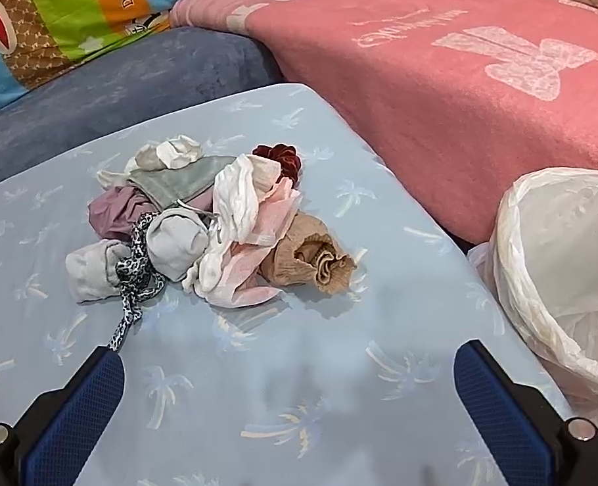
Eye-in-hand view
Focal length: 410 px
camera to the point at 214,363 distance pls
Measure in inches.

Approximately 11.0 inches.

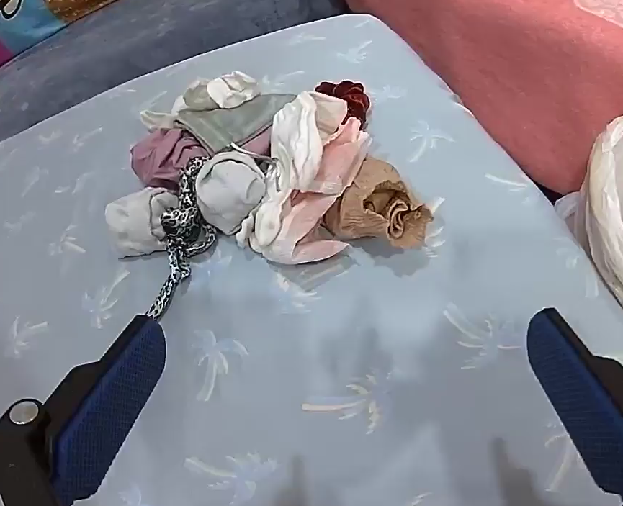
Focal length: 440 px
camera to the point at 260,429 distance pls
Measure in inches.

Approximately 9.7 inches.

